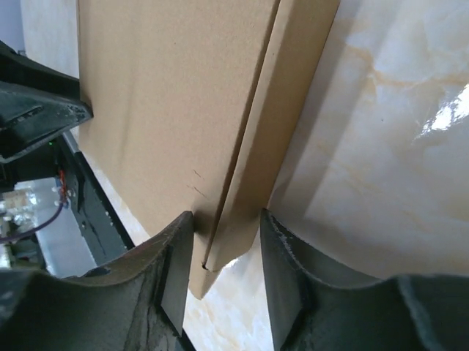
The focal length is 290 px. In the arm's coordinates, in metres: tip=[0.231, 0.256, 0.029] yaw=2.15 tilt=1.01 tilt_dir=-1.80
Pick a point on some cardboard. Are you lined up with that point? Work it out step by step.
Cardboard: pixel (194, 85)
Spot straight below the gripper: (227, 216)
Error right in the picture ≈ -0.006 m
Error up in the picture ≈ 0.065 m
Picture right, in the arm's axes = (cos(yaw), sin(yaw)) = (cos(2.15), sin(2.15)) = (-0.547, 0.837)
Picture up, in the arm's axes = (-sin(yaw), cos(yaw)) = (-0.837, -0.547)
Move = error right * picture right + error up * picture up = -0.006 * (-0.547, 0.837) + 0.065 * (-0.837, -0.547) = (-0.051, -0.041) m
New position = tip + move = (0.231, 0.256) + (-0.051, -0.041) = (0.180, 0.215) m
Distance to move = sqrt((-0.051)^2 + (-0.041)^2) = 0.065 m
Lined up (within 0.02 m)? 0.065 >= 0.02, so no
